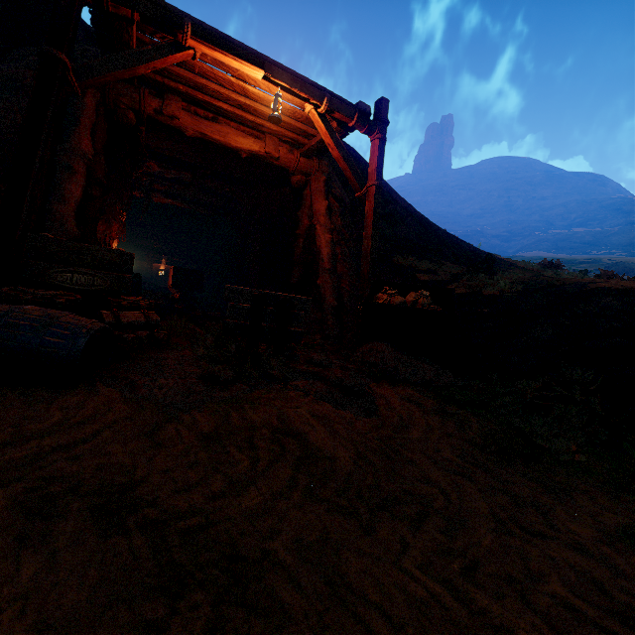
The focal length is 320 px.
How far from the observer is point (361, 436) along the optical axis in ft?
9.85

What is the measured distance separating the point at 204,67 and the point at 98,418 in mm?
5869

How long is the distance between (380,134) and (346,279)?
2.91 m

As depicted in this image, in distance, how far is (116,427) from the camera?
2328mm

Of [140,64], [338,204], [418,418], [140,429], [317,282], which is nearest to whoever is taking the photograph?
[140,429]

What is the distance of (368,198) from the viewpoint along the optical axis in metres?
6.24

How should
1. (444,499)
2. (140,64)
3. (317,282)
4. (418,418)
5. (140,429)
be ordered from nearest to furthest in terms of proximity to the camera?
(444,499) → (140,429) → (418,418) → (140,64) → (317,282)

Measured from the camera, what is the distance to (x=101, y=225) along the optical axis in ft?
25.2

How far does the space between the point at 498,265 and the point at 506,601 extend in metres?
10.4

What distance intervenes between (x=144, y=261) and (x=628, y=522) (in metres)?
23.5

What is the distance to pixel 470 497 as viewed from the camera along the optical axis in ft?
7.61

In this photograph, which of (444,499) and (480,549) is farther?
(444,499)

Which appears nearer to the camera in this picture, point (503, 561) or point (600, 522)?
point (503, 561)

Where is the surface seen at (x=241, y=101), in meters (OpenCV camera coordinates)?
(-1.48, -4.22, 6.21)

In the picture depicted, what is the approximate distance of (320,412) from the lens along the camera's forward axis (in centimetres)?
317

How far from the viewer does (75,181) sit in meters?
4.98

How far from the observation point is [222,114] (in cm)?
672

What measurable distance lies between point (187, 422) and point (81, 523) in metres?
1.11

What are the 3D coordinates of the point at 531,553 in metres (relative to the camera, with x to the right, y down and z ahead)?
(1.22, 1.35, 1.82)

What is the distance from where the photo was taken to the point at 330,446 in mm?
2584

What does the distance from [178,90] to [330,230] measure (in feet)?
13.3

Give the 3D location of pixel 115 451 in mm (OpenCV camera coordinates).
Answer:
(-1303, 868, 2049)
